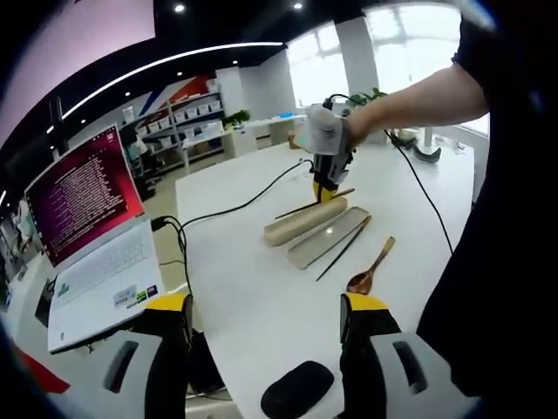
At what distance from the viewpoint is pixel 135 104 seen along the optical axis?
3683mm

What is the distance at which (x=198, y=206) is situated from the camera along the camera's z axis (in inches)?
25.12

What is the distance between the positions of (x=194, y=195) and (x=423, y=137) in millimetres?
1487

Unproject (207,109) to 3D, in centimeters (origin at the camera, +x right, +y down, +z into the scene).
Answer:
(-193.4, -295.9, 455.6)

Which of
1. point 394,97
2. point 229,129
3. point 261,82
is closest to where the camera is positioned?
point 394,97

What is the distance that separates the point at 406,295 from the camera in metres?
0.229

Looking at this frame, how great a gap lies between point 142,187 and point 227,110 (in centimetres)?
331.4

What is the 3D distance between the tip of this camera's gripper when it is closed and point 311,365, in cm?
16.2

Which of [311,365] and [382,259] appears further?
[382,259]

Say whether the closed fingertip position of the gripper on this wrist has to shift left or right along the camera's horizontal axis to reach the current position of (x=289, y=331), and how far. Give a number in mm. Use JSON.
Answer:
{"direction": "right", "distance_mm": 27}

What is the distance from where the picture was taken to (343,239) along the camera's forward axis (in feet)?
1.250

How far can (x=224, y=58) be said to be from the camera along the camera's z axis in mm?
3762

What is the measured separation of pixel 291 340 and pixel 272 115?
5812 millimetres

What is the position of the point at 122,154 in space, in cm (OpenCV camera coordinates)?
(-33.5, -12.6, 29.2)

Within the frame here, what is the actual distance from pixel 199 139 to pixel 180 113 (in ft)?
7.893

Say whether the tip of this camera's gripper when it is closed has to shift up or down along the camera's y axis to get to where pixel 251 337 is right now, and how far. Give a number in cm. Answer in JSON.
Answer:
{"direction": "down", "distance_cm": 14.4}

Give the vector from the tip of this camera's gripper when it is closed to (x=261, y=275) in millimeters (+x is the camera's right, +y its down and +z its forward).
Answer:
(-21, 74, 216)

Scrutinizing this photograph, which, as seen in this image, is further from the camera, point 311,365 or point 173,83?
point 173,83

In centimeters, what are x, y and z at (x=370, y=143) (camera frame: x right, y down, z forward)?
(60.9, -41.8, 97.6)

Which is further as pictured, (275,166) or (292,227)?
(275,166)

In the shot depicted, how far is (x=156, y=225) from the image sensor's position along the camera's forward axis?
13.38 inches

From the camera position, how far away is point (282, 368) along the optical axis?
0.184 meters

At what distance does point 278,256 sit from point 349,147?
25.3cm

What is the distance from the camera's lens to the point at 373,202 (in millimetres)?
472

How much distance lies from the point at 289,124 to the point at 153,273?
351.7cm

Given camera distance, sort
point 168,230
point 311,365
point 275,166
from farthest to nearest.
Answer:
1. point 168,230
2. point 275,166
3. point 311,365

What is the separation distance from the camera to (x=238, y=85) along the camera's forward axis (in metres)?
4.659
